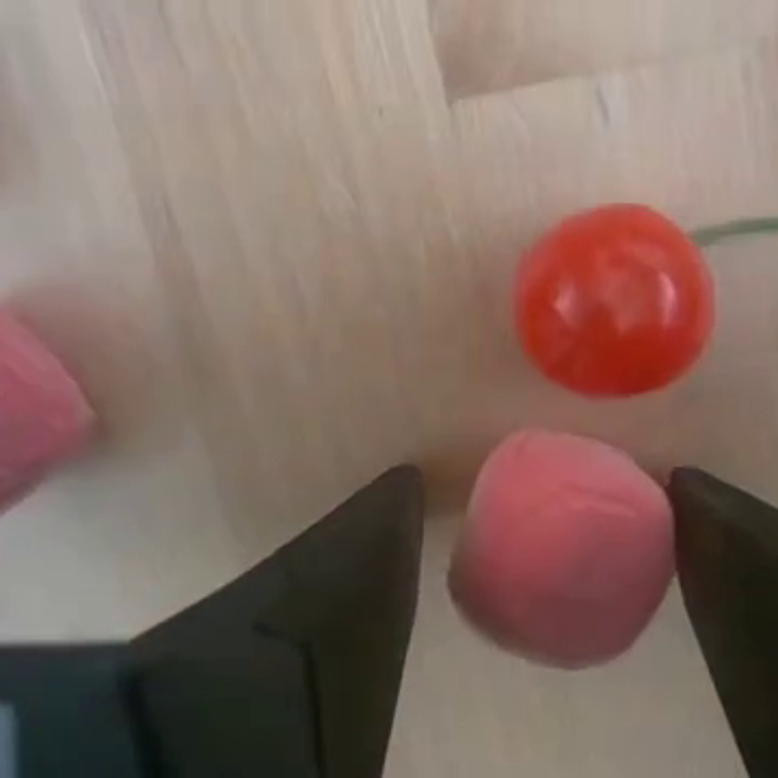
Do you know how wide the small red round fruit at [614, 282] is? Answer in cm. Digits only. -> 2.4
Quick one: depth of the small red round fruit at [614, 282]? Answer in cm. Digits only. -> 8.5
